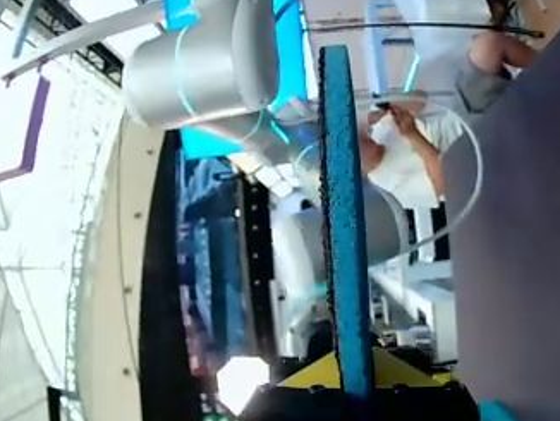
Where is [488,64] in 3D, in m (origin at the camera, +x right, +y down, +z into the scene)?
(0.765, -0.569, 1.134)

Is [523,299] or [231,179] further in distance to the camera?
[231,179]

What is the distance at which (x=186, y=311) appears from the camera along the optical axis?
599.5 cm

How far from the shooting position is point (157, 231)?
608.7 cm

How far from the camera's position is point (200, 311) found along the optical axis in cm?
596.0

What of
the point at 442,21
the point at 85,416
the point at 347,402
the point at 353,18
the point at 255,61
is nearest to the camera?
the point at 347,402

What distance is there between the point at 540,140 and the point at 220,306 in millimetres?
5928

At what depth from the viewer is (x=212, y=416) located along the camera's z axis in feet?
18.364

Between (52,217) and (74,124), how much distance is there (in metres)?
1.349

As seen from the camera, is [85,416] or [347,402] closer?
[347,402]

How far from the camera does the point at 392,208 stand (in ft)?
1.471

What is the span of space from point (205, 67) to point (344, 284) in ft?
1.120

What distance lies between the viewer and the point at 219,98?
15.08 inches

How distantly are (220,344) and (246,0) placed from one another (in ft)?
19.980

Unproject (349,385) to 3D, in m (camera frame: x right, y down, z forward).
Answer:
(0.015, 0.044, 0.082)

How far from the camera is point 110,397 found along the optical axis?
4880mm

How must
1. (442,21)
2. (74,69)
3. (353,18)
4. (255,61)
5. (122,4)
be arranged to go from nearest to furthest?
(255,61) → (442,21) → (122,4) → (353,18) → (74,69)

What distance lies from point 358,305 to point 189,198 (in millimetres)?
6369

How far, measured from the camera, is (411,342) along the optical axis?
2.425 meters

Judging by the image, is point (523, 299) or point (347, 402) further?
point (523, 299)

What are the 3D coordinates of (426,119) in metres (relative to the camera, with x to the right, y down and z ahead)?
(0.622, -0.400, 1.444)

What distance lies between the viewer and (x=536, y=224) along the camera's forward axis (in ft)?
1.512

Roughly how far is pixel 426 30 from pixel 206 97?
6.285 feet
